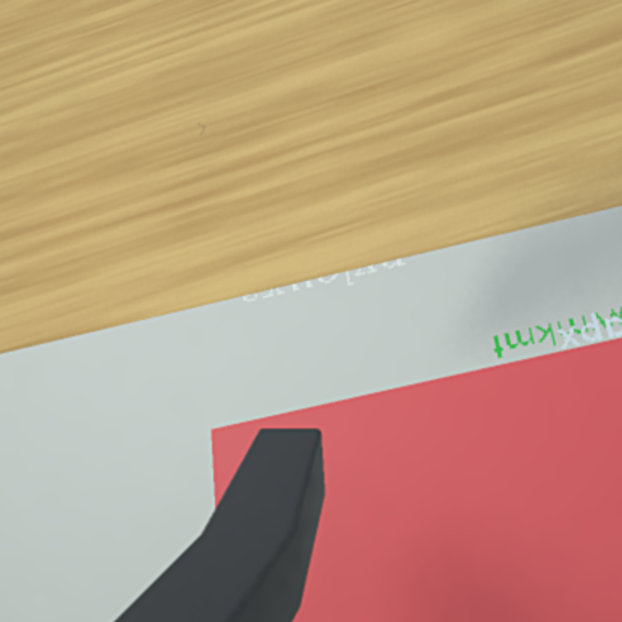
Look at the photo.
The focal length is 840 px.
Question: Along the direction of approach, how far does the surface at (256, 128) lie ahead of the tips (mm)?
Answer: 81 millimetres

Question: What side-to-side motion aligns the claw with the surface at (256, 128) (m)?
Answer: 0.066 metres to the left

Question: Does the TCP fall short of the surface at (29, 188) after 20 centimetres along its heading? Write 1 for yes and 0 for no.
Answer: 0

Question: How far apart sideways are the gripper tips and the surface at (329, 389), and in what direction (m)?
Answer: 0.045 metres to the left

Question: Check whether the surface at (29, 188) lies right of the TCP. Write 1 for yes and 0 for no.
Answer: 0

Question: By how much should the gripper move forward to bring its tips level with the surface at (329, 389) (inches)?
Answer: 1.3 inches

